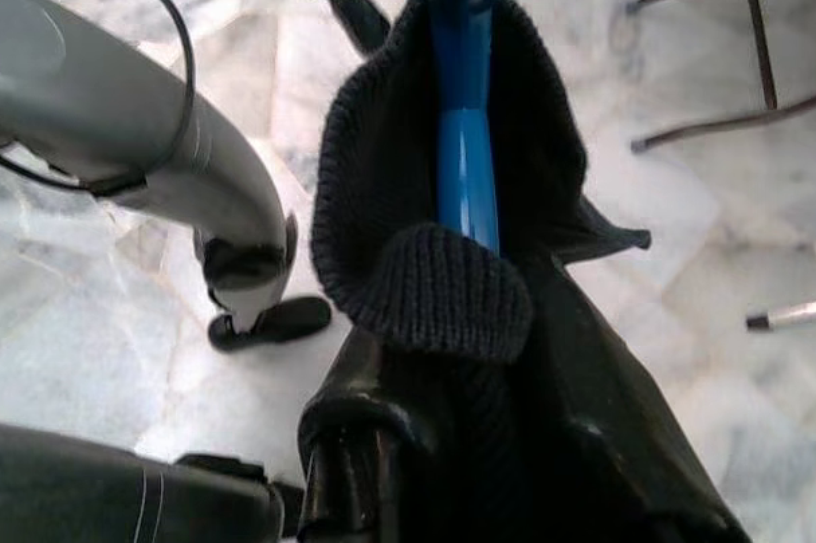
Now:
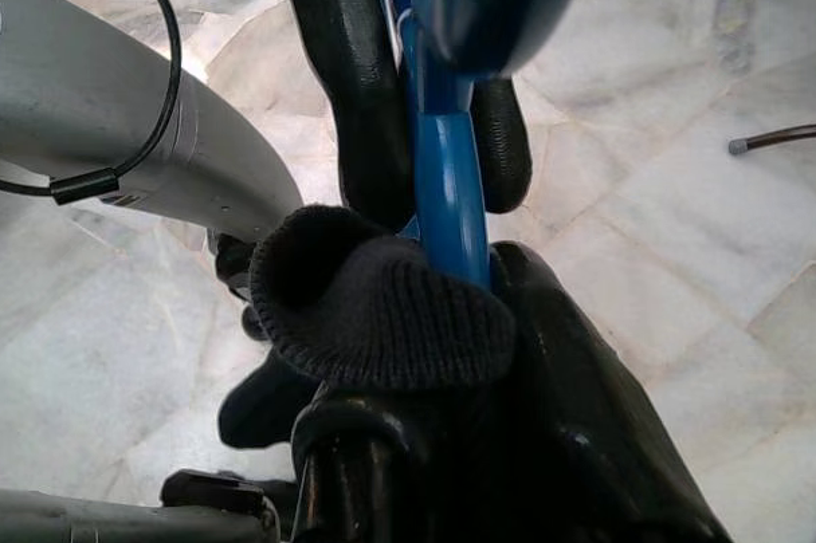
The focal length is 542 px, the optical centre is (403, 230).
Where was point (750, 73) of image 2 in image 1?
[643, 82]
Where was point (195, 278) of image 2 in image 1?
[155, 298]
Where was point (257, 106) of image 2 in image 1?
hidden
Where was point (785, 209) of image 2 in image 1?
[681, 196]
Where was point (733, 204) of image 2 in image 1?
[640, 194]
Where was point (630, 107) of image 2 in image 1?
hidden
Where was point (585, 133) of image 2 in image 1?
hidden
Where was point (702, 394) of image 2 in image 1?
hidden
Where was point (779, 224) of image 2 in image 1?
[677, 209]
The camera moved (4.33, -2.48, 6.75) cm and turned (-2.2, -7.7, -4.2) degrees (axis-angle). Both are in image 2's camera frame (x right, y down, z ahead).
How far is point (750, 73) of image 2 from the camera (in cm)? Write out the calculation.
Match in image 1: (643, 82)
Lens distortion: small
With the camera's turn undone = (643, 82) rotated by (2.2, 7.7, 4.2) degrees = (752, 70)
Disparity in y = 70 − 73 = -3 px, too small to triangulate
Depth by eye ≈ 100.4 cm
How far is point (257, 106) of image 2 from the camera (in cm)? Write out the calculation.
Match in image 1: hidden, so can't triangulate
Depth by eye ≈ 101.7 cm
